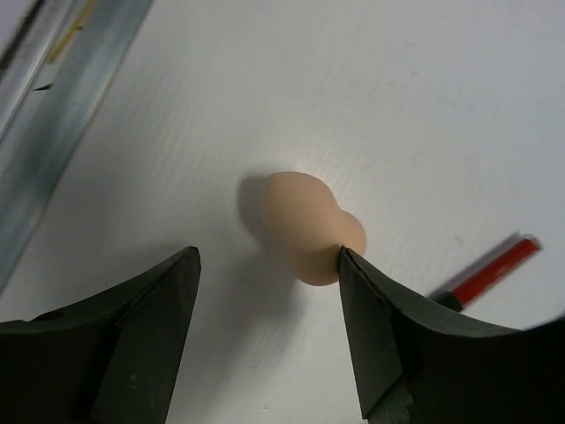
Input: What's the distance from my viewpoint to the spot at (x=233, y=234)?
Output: 17.0 cm.
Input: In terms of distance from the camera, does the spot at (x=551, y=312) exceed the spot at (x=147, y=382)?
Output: Yes.
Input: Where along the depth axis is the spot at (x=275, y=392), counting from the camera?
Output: 17.9 cm.
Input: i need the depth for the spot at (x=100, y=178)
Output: 15.4 cm.
